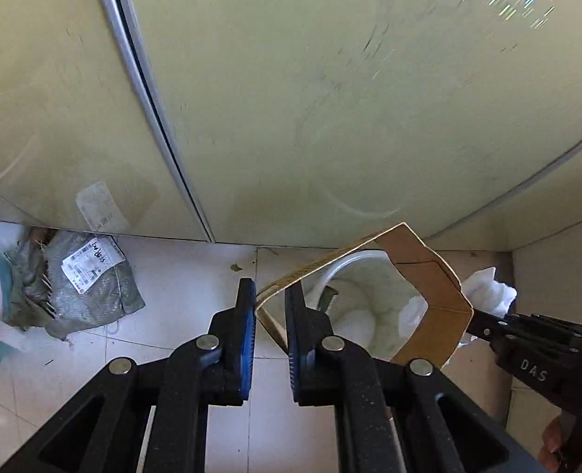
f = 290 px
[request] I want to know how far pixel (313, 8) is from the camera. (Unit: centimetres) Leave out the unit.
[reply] 9.9
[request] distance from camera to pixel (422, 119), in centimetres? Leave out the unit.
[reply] 17.4
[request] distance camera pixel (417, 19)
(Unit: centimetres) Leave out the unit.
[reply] 9.8
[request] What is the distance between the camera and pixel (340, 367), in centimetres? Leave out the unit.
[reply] 6.9
